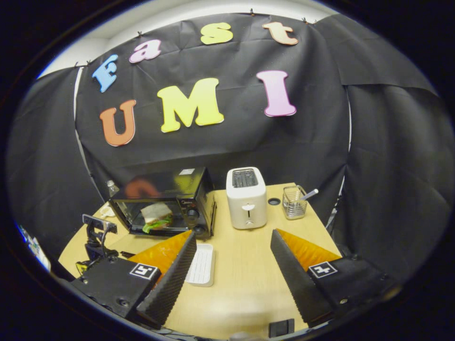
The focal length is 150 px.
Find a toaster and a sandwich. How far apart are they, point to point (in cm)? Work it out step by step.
Toaster: pixel (245, 185), depth ≈ 44.9 cm
Sandwich: pixel (157, 213), depth ≈ 49.1 cm
Difference in the image plane ≈ 33.4 cm
Depth difference = 49.1 - 44.9 = 4.2 cm
Distance = sqrt(difference in the image plane^2 + depth difference^2) = sqrt(33.4^2 + 4.2^2) = 33.7 cm
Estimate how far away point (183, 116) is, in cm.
72.0
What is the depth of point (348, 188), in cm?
71.5
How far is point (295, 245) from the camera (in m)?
0.100
